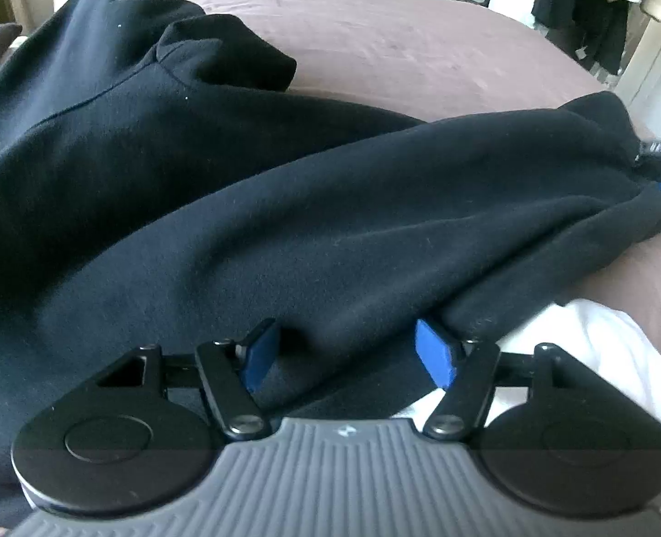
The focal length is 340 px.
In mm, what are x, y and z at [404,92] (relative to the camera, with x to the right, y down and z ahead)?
(76, -183, 317)

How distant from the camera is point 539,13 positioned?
2.558 feet

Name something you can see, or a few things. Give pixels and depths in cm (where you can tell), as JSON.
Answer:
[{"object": "big dark garment", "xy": [250, 220]}, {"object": "bed", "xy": [433, 50], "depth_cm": 39.1}]

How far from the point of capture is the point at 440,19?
0.481 metres

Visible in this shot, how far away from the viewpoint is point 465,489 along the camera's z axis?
0.145 ft

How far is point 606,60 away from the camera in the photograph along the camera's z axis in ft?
3.488

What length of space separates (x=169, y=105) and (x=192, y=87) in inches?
0.62

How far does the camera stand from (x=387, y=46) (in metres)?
0.375

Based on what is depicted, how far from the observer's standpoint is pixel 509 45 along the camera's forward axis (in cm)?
47.3

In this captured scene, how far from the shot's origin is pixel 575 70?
1.650ft

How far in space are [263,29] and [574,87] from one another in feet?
1.766

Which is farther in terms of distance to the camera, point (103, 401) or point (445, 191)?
point (445, 191)

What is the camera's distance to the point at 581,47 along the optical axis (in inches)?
44.88

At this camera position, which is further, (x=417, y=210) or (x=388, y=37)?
(x=388, y=37)

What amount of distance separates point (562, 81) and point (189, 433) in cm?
68.4

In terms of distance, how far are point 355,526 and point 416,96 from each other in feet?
1.185

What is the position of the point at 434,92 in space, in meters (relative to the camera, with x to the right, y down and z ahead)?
(0.113, -0.192, 0.327)

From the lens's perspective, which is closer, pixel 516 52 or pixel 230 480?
pixel 230 480
